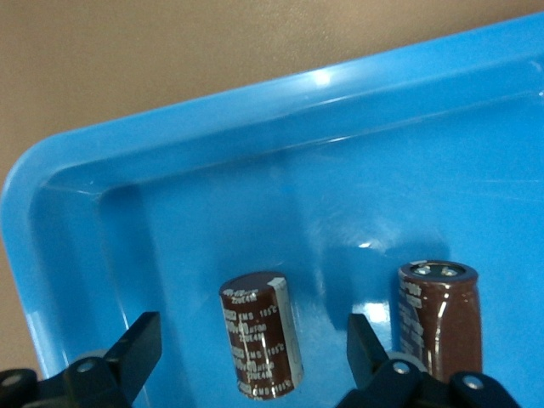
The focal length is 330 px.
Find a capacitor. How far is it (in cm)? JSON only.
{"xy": [259, 336], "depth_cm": 12.9}
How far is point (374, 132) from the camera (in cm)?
14.6
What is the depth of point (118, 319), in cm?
16.2
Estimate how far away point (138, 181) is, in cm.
15.4
